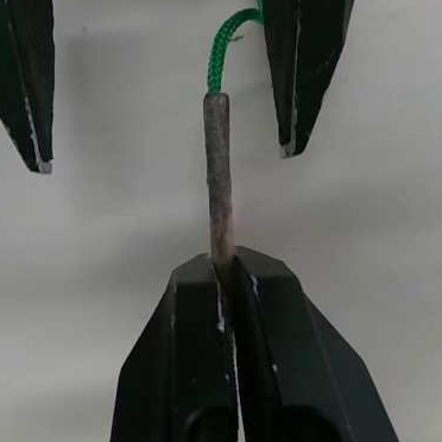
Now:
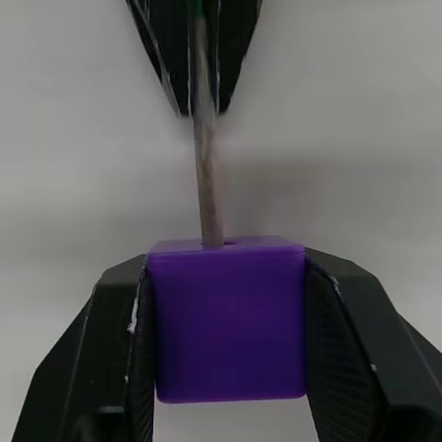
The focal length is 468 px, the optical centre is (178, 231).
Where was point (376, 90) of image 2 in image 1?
[408, 161]
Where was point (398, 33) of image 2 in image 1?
[415, 110]
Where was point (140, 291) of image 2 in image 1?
on the gripper
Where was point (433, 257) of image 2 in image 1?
out of view
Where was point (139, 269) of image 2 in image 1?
on the gripper
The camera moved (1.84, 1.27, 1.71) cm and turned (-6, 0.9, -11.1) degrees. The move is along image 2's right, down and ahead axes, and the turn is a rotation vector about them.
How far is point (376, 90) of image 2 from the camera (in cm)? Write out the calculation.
Same point in image 1: (408, 161)
Lens distortion: small
Corrected for the turn = (408, 161) rotated by (6, -0.9, 11.1) degrees = (417, 157)
Shift in y = 157 - 90 = 67 px
Pixels from centre = 157 - 231 = -74 px
Depth = (focal length × move down - pixels from centre × move ahead) / shift = (468 × 1.27 - (-74) × 1.71) / 67 = (594.36 - (-126.54)) / 67 = 720.9 / 67 = 10.8 cm
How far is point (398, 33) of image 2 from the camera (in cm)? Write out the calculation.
Same point in image 1: (415, 110)
Lens distortion: small
Corrected for the turn = (415, 110) rotated by (6, -0.9, 11.1) degrees = (436, 107)
Shift in y = 107 - 33 = 74 px
Pixels from centre = 107 - 231 = -124 px
Depth = (focal length × move down - pixels from centre × move ahead) / shift = (468 × 1.27 - (-124) × 1.71) / 74 = (594.36 - (-212.04)) / 74 = 806.4 / 74 = 10.9 cm
